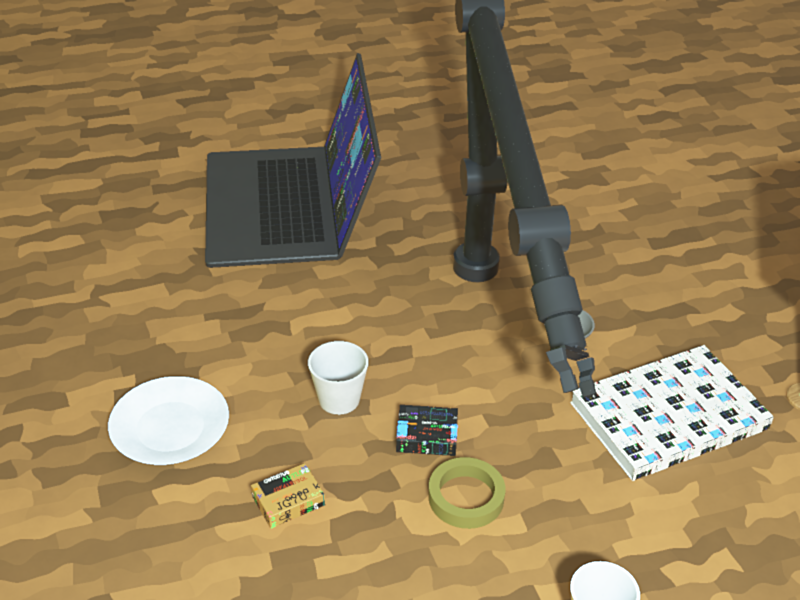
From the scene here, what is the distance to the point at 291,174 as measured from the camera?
2059mm

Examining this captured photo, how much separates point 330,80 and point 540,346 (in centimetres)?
90.9

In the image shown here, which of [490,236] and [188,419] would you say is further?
[490,236]

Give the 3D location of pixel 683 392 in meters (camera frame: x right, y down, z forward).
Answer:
(0.425, 0.139, 1.627)

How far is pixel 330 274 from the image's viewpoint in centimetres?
185.9

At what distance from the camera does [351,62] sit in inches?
95.03

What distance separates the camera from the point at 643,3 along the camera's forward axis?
8.738ft

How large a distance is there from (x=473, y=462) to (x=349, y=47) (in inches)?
49.59

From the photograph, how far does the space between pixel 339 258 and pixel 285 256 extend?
0.307ft

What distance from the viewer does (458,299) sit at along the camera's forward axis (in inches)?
71.51

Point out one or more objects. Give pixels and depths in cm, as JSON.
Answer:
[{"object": "plate", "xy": [168, 420], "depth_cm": 159.3}, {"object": "box", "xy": [427, 430], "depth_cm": 155.8}]

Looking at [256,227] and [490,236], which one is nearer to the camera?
[490,236]

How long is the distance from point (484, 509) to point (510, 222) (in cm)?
38.8

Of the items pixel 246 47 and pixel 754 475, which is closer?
pixel 754 475

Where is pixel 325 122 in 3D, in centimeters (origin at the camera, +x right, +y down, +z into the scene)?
(-15.3, -36.4, 222.4)

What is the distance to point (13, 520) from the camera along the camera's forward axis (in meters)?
1.458

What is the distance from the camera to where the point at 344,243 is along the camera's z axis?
1.864m

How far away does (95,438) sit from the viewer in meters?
1.570
